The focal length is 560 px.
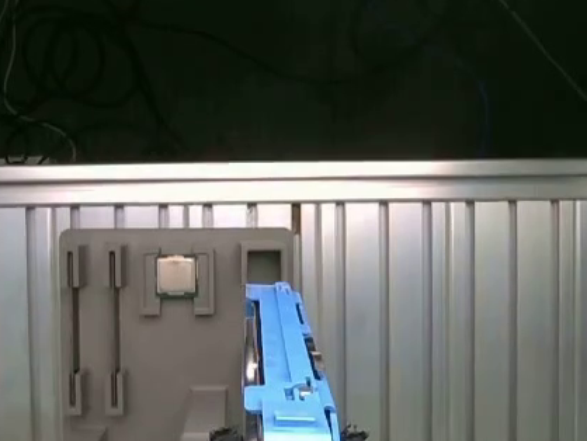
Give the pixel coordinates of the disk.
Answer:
[252, 370]

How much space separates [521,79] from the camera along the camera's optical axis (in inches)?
54.75

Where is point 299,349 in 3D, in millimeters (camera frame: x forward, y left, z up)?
(193, -2, -45)

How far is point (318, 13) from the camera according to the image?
1.34m

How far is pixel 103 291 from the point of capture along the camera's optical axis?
1.568ft

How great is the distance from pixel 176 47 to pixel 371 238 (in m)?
0.97

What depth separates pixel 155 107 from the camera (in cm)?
131.4

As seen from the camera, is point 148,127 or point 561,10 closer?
point 148,127

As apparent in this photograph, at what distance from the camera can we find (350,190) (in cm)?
51.2

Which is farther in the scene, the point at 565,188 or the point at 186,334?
the point at 565,188

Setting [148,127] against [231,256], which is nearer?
[231,256]

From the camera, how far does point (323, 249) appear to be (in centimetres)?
50.9

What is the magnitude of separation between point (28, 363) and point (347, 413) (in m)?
0.29

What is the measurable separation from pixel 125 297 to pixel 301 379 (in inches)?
13.71

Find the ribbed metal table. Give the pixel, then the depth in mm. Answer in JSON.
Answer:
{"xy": [504, 349], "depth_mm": 524}

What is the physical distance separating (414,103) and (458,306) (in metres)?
0.93

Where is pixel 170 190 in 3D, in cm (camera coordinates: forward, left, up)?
(49.7, 11.1, 2.7)

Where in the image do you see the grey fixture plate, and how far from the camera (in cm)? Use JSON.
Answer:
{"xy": [174, 364], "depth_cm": 48.7}

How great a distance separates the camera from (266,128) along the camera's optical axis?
1.33 m

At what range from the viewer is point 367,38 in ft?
4.44
